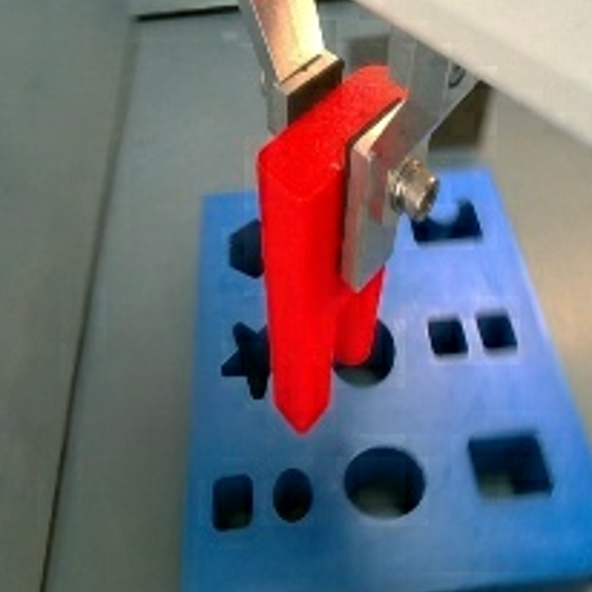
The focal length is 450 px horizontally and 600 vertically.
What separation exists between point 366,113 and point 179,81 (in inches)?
17.15

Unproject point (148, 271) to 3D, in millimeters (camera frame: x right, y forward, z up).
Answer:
(-126, 385, 15)

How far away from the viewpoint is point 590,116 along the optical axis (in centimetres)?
6.2

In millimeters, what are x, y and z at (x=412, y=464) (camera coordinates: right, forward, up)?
(67, 253, -72)

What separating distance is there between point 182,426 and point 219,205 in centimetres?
12.7

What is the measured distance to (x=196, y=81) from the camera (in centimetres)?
51.1

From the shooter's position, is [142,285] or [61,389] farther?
[142,285]

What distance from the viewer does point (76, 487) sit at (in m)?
0.299

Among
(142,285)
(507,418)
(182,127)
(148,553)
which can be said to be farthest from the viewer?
(182,127)

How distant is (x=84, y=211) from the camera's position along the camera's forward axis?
15.72 inches

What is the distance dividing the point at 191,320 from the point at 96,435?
0.093 meters

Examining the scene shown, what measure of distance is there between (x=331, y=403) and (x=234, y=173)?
23.3cm

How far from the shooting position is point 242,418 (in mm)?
265

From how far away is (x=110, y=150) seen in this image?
45.9 centimetres

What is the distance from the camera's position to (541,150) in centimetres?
43.5

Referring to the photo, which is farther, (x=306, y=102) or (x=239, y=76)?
(x=239, y=76)

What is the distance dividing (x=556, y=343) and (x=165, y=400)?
0.294m

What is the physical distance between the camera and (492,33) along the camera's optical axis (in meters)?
0.068

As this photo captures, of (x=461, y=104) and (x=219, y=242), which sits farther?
(x=461, y=104)

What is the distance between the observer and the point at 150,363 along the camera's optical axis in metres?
0.342

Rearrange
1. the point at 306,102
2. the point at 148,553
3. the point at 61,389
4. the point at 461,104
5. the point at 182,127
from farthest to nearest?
the point at 182,127 > the point at 461,104 > the point at 61,389 > the point at 148,553 > the point at 306,102

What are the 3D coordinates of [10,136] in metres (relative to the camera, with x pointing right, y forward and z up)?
(-0.230, 0.368, 0.096)

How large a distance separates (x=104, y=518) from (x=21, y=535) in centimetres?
4.6
